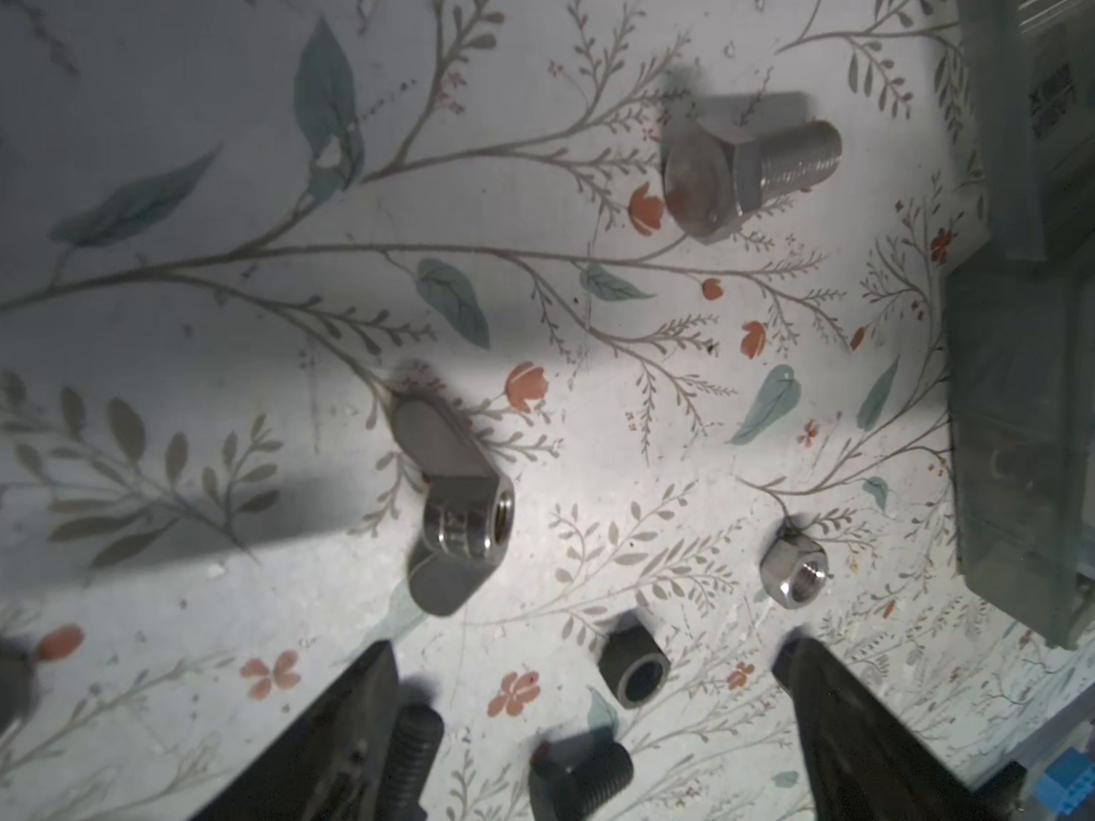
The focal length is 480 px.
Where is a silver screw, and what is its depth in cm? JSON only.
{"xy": [745, 169], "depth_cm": 10.9}
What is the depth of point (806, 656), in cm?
8.8
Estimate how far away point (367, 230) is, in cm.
9.9
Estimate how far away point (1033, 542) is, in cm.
21.4
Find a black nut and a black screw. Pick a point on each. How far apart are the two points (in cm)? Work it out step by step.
Black nut: at (634, 665), depth: about 15.5 cm
Black screw: at (590, 773), depth: about 16.2 cm
Gap in the image plane: about 4.0 cm
Depth gap = 16.2 - 15.5 = 0.7 cm
Distance = sqrt(gap in the image plane^2 + depth gap^2) = sqrt(4.0^2 + 0.7^2) = 4.1 cm
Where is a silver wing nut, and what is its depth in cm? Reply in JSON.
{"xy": [453, 499], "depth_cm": 10.7}
